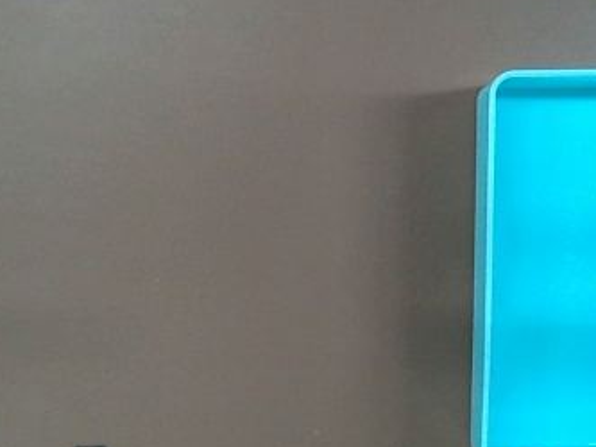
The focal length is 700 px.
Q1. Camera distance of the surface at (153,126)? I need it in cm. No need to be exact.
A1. Roughly 53 centimetres.

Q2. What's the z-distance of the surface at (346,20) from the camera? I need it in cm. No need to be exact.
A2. Roughly 51 centimetres.

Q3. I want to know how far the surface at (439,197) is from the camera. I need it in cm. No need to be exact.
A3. Roughly 53 centimetres.

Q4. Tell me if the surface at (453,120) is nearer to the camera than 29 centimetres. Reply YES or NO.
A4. NO.

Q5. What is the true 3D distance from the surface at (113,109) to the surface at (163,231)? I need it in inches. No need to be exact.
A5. Roughly 4 inches.

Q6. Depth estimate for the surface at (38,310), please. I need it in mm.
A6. Roughly 572 millimetres.

